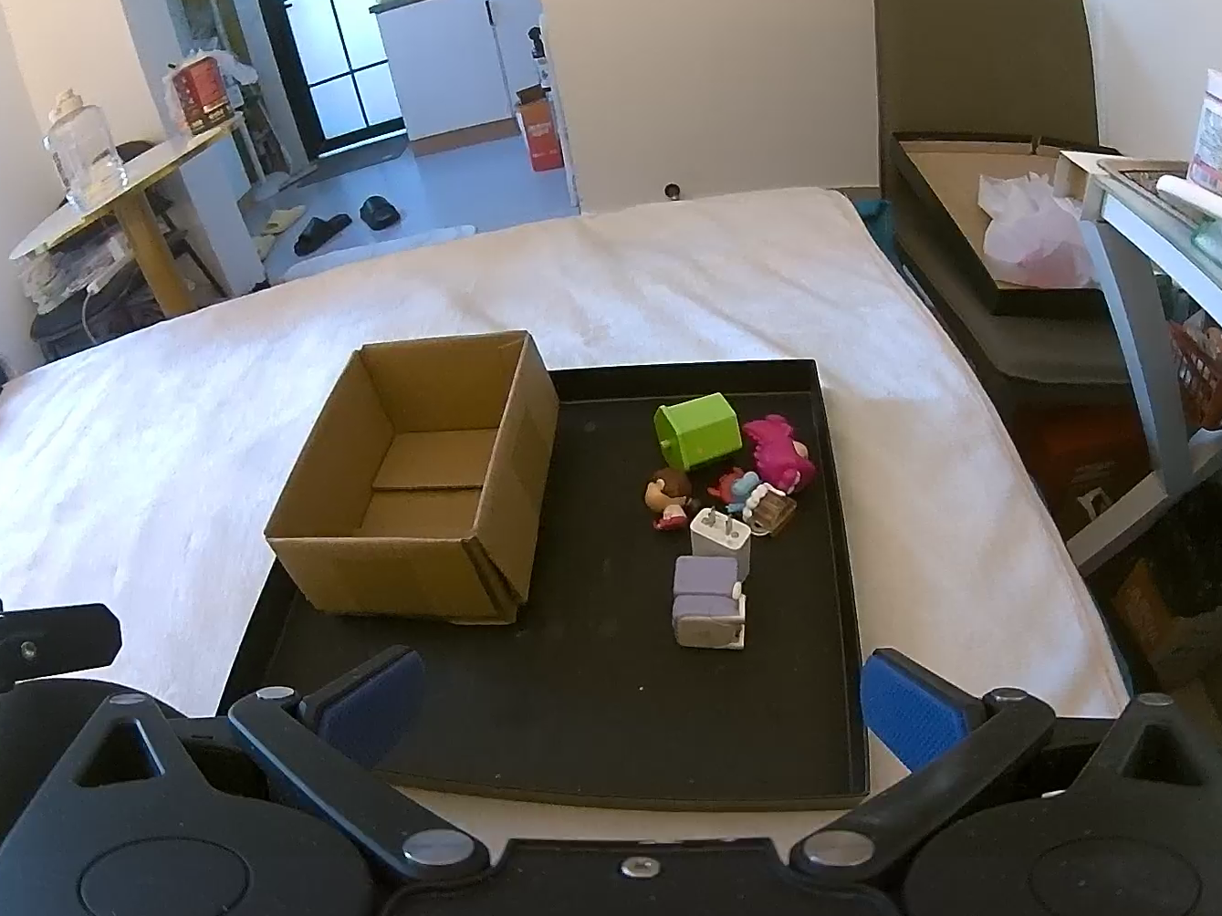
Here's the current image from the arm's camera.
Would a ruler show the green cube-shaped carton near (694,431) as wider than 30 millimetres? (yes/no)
yes
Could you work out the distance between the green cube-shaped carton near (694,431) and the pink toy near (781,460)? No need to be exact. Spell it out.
sixty-five millimetres
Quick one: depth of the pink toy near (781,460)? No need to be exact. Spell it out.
four hundred seventy millimetres
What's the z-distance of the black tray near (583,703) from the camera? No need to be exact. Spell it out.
three hundred ninety-six millimetres
